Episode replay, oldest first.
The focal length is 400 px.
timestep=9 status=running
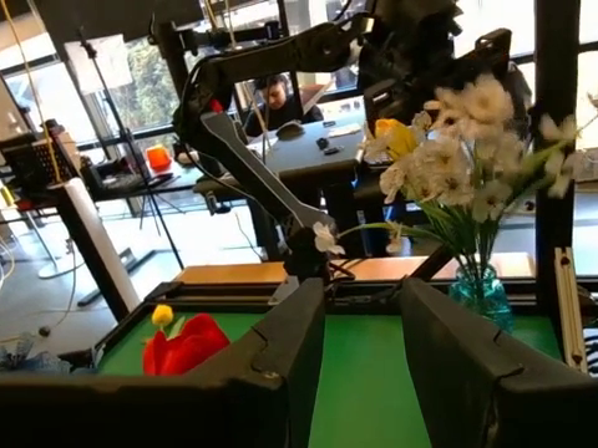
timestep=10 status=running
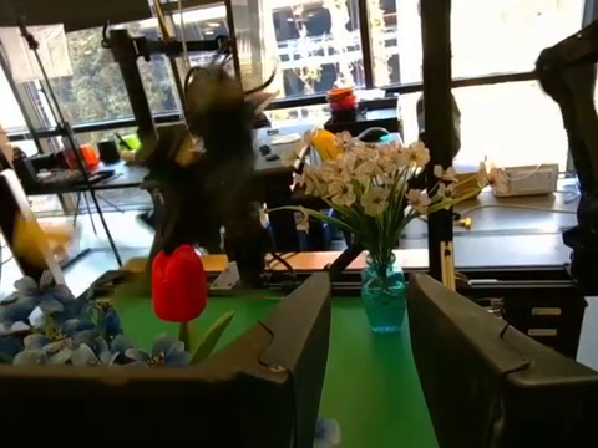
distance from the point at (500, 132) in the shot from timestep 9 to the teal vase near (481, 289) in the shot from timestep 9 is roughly 205 millimetres
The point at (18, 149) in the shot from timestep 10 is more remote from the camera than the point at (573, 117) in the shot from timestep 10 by 1916 millimetres.
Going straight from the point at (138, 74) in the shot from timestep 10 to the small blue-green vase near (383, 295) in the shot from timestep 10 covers 960 millimetres.
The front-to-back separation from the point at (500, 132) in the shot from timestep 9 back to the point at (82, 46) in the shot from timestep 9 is 3019 millimetres.
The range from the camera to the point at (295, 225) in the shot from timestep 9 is 658 millimetres.
